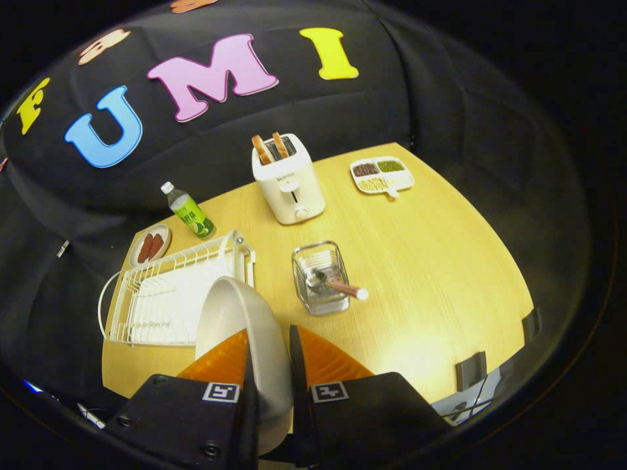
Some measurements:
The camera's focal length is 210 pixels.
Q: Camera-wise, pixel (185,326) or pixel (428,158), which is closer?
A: Pixel (185,326).
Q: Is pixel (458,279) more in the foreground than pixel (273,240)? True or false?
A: True.
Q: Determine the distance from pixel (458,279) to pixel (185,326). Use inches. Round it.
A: Approximately 22 inches.
